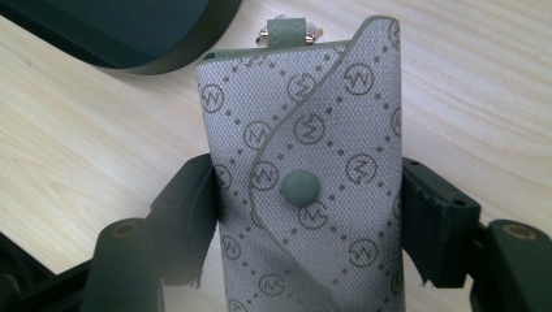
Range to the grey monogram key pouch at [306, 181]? It's roughly 7.7 centimeters from the lens.
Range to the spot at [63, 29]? It's roughly 21.1 centimeters from the lens.
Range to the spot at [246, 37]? It's roughly 18.2 centimeters from the lens.
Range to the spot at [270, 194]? It's roughly 7.9 centimeters from the lens.
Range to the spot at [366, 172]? It's roughly 7.6 centimeters from the lens.
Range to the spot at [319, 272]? It's roughly 8.2 centimeters from the lens.
